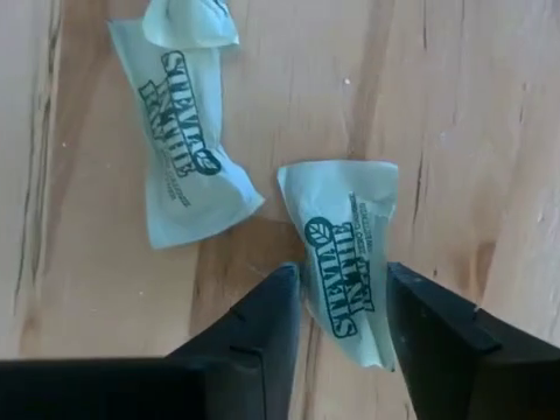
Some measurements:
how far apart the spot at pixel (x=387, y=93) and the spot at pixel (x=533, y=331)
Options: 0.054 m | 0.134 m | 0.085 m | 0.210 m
0.085 m
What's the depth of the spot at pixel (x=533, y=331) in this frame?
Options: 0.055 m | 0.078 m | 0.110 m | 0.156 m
0.110 m
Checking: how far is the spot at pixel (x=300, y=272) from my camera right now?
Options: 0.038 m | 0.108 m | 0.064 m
0.108 m
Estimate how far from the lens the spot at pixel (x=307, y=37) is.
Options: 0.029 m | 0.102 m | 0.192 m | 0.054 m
0.102 m
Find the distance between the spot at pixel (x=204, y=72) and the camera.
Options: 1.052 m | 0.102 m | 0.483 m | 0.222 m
0.102 m
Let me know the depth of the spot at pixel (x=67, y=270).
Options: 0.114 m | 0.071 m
0.114 m
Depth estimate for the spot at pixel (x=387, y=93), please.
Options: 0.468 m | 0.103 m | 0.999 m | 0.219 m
0.103 m
